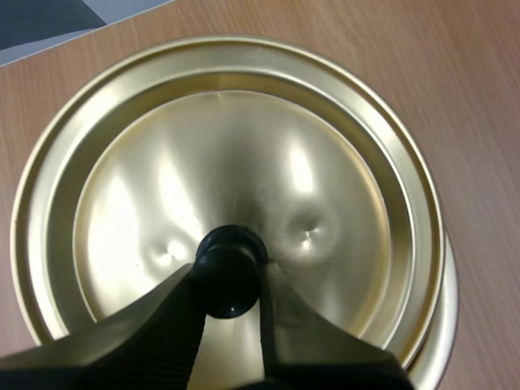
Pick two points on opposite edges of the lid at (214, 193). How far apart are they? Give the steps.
Physical size ≈ 18.6 cm
Opposite edges: (21, 180), (438, 209)
Apparent size = √((438 - 21)² + (209 - 180)²) = 418 px
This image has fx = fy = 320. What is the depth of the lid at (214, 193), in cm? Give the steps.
Distance = focal length × physical size / apparent size = 320 × 18.6 / 418 = 14.2 cm
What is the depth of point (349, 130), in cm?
14.8
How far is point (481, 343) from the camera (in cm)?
19.0
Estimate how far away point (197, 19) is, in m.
0.24
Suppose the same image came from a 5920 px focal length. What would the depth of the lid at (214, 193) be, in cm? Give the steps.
Distance = focal length × physical size / apparent size = 5920 × 18.6 / 418 = 263.4 cm
